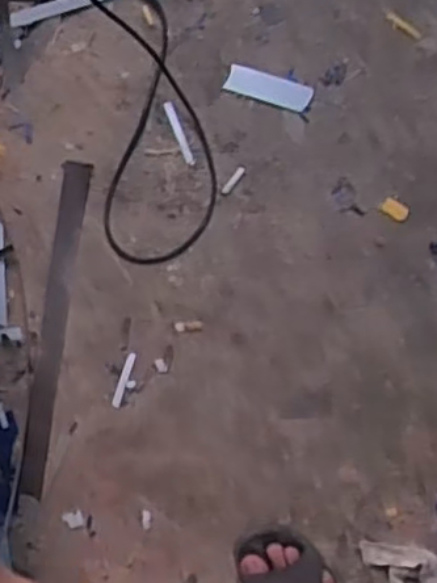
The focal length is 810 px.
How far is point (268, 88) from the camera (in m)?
1.072
